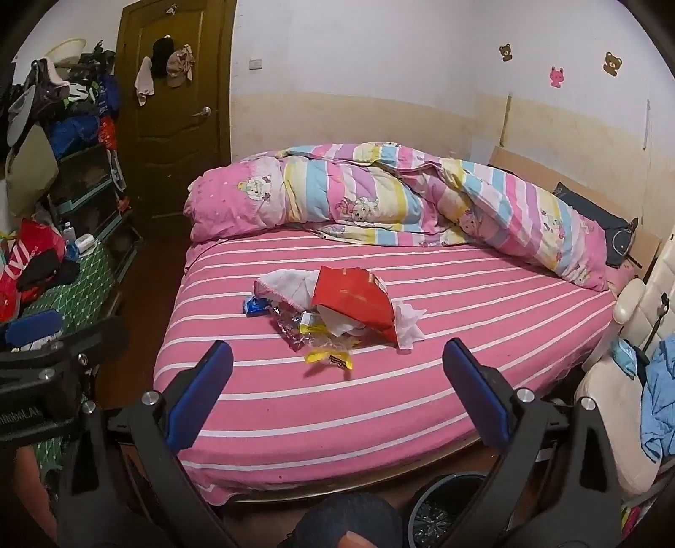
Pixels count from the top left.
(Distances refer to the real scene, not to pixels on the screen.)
the spot at (187, 408) → the spot at (514, 377) length = 24.3 in.
the spot at (300, 375) → the spot at (278, 184) length = 24.1 in.
the spot at (311, 366) → the spot at (306, 97) length = 68.7 in.
distance camera to the spot at (306, 97) = 59.1 in.
camera-to-spot at (514, 377) distance = 17.7 in.
the spot at (278, 184) camera depth = 31.7 in.
